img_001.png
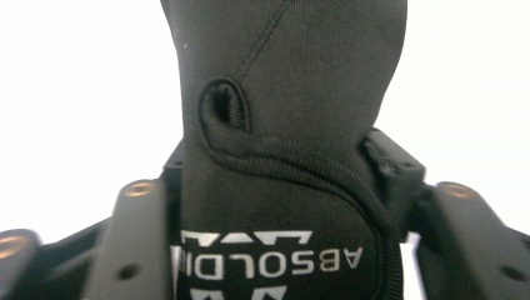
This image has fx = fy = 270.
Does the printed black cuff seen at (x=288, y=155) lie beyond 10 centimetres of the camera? No
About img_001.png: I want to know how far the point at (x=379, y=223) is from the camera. 7.1 centimetres
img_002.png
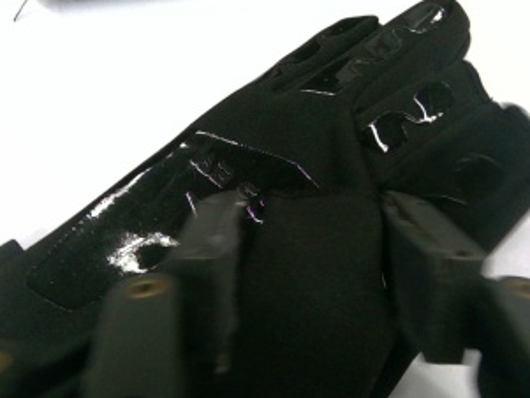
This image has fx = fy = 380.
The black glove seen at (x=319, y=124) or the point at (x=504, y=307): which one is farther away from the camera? The black glove seen at (x=319, y=124)
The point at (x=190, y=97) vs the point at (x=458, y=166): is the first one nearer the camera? No
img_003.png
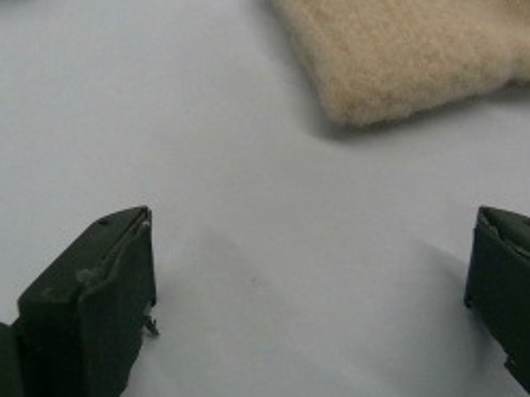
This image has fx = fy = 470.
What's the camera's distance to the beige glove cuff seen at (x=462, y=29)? 12.6 centimetres
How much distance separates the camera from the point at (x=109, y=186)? 12.3 centimetres
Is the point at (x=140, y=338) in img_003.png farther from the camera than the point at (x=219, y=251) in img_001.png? Yes
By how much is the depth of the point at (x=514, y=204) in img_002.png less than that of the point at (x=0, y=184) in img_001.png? 4.3 centimetres
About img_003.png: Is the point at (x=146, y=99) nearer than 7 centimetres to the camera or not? No
